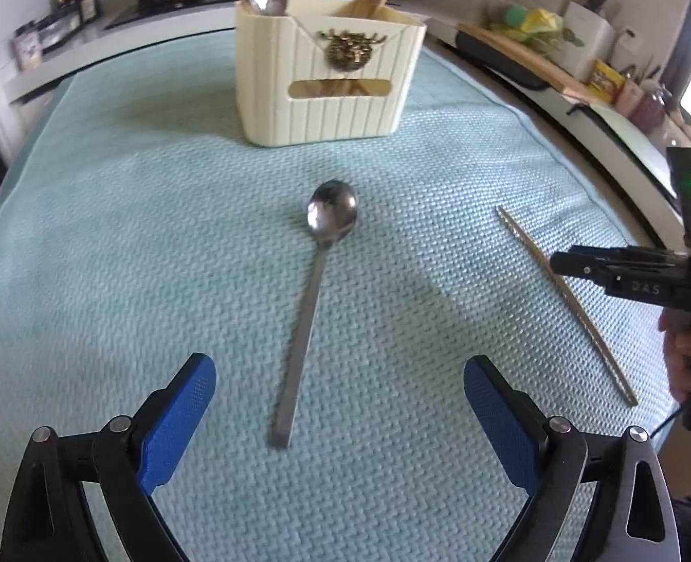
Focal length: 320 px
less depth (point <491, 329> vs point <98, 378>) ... Point <98, 378>
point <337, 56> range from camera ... 20.7 cm
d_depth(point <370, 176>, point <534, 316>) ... 4.3 cm
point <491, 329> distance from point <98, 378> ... 25.9 cm
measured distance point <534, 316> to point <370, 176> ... 17.8 cm
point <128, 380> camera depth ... 14.8 cm
